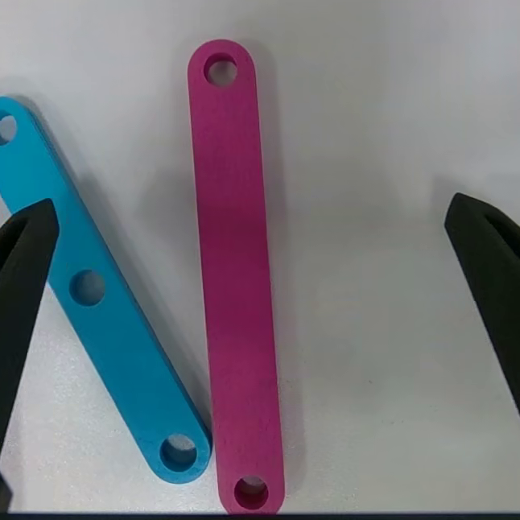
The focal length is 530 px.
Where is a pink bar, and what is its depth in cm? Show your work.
Pixel: (224, 106)
Opposite edges: (202, 279), (270, 275)
Apparent size = sqrt((270 - 202)^2 + (279 - 275)^2) = 68 px
Actual size ≈ 1.8 cm
Distance from the camera = focal length * actual size / apparent size = 530 * 1.8 / 68 = 14.0 cm
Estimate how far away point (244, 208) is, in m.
0.138
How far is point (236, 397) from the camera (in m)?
0.138
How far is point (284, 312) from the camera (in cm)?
14.4
